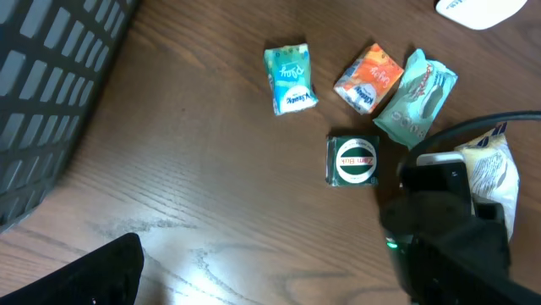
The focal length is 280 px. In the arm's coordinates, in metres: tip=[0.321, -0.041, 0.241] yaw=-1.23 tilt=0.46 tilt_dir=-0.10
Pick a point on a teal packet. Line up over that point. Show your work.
Teal packet: at (407, 118)
Going straight down, the gripper lands at: (229, 171)
Offset right in the picture ≈ 0.216 m
Offset up in the picture ≈ 0.070 m
Picture right, in the arm's axes = (cos(yaw), sin(yaw)) = (cos(-1.23), sin(-1.23)) = (0.334, -0.942)
Picture up, in the arm's axes = (-sin(yaw), cos(yaw)) = (0.942, 0.334)
Move = offset right × picture right + offset up × picture up = 0.216 × (0.334, -0.942) + 0.070 × (0.942, 0.334) = (0.138, -0.180) m
Target = tip + move = (0.321, -0.041) + (0.138, -0.180) = (0.459, -0.221) m
Length of the move = √(0.138² + (-0.180)²) = 0.227 m
Already lined up (within 0.02 m)? 0.227 ≥ 0.02, so no
